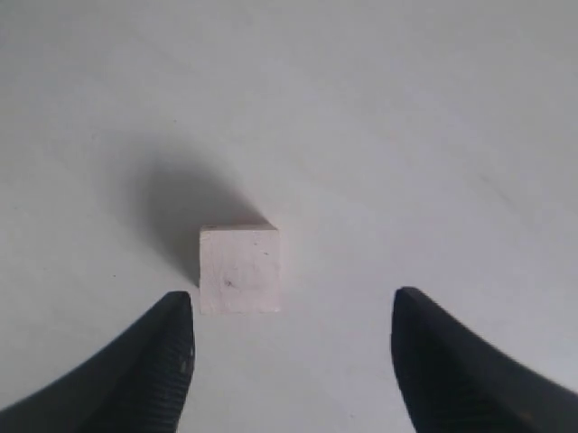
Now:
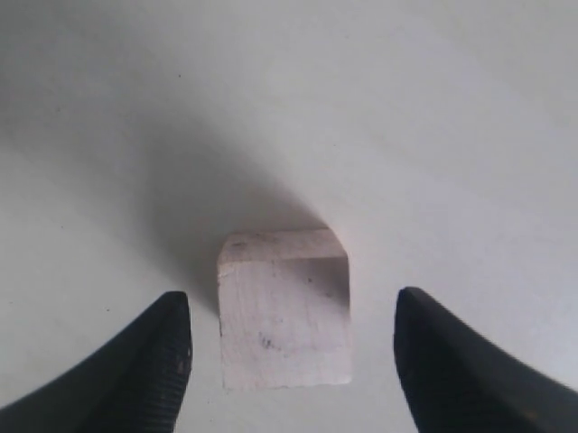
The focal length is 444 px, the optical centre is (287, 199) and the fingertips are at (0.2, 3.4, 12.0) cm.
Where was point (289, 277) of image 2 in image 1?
[243, 241]
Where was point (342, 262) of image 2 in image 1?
[275, 234]
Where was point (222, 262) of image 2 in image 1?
[203, 230]
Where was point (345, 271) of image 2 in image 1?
[277, 241]
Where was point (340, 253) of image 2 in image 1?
[274, 229]
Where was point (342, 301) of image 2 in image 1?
[275, 258]
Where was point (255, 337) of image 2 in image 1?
[220, 279]
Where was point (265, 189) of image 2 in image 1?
[227, 195]
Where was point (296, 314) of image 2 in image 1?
[246, 265]
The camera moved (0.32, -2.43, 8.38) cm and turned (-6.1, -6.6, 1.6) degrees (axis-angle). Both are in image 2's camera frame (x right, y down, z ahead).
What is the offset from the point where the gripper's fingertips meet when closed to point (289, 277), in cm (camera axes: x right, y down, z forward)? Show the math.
Same point in image 1: (243, 241)
Lens distortion: small
With the camera's turn undone = (243, 241) rotated by (6.1, 6.6, -1.6) degrees = (295, 194)
Shift in y = 194 - 277 = -83 px
Pixels from centre = 194 - 199 = -5 px
Depth = (focal length * move down - pixels from centre * move ahead) / shift = (444 * (-2.43) - (-5) * 8.38) / (-83) = (-1078.92 - (-41.9)) / (-83) = -1037.02 / (-83) = 12.5 cm
Right of the camera = (x - centre x) * depth / focal length = (289 - 287) * 12.5 / 444 = 0.1 cm
Down from the camera = (y - centre y) * depth / focal length = (277 - 199) * 12.5 / 444 = 2.2 cm
From the fingertips = (right, down, depth) - fingertips = (0.1, 2.2, 12.5) - (0.2, 3.4, 12.0) = (-0.1, -1.2, 0.5) cm
Between the fingers? maybe
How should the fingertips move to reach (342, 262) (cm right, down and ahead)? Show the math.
Same point in image 1: (275, 234)
Lens distortion: small
With the camera's turn undone = (275, 234) rotated by (6.1, 6.6, -1.6) degrees = (327, 186)
Shift in y = 186 - 262 = -76 px
Pixels from centre = 186 - 199 = -13 px
Depth = (focal length * move down - pixels from centre * move ahead) / shift = (444 * (-2.43) - (-13) * 8.38) / (-76) = (-1078.92 - (-108.94)) / (-76) = -969.98 / (-76) = 12.8 cm
Right of the camera = (x - centre x) * depth / focal length = (342 - 287) * 12.8 / 444 = 1.6 cm
Down from the camera = (y - centre y) * depth / focal length = (262 - 199) * 12.8 / 444 = 1.8 cm
From the fingertips = (right, down, depth) - fingertips = (1.6, 1.8, 12.8) - (0.2, 3.4, 12.0) = (1.4, -1.6, 0.8) cm
Between the fingers? maybe
